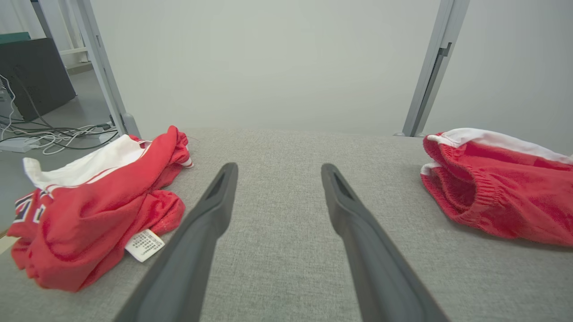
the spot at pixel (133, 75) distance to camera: 72 centimeters
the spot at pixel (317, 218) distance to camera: 22 centimeters
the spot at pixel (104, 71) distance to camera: 75 centimeters
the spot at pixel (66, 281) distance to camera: 14 centimeters
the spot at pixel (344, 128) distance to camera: 71 centimeters
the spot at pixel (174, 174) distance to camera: 29 centimeters
